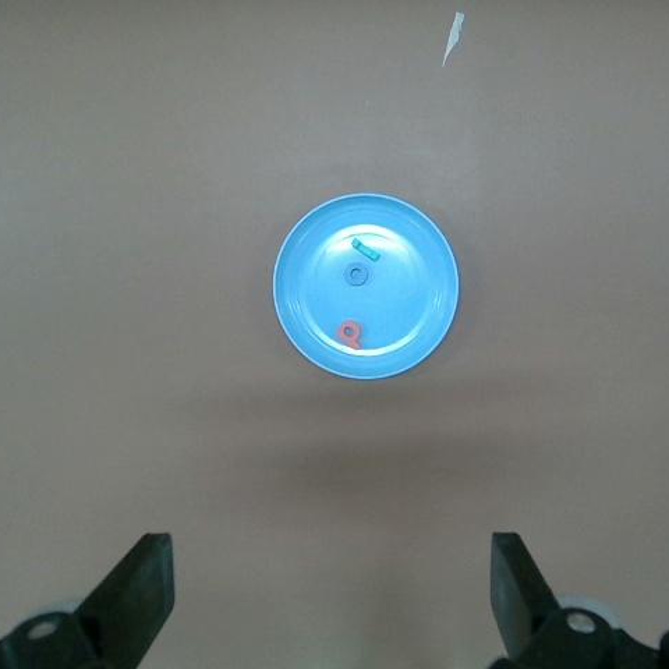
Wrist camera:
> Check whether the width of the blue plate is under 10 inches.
yes
